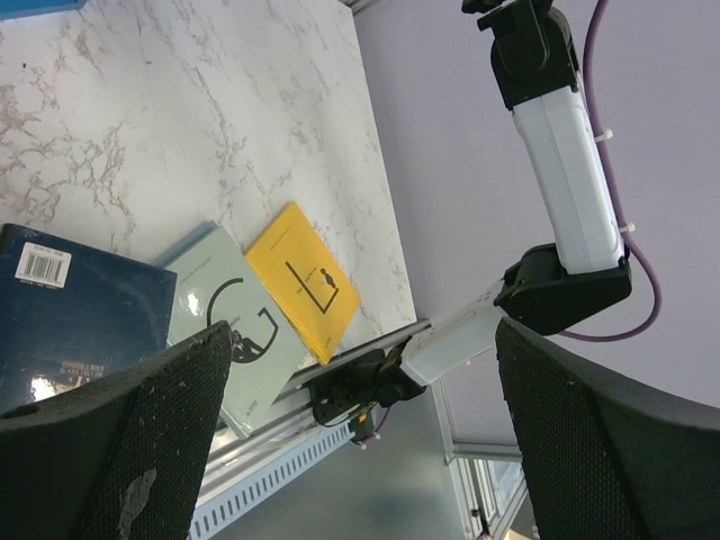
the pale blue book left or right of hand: left
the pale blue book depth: 0.530 metres
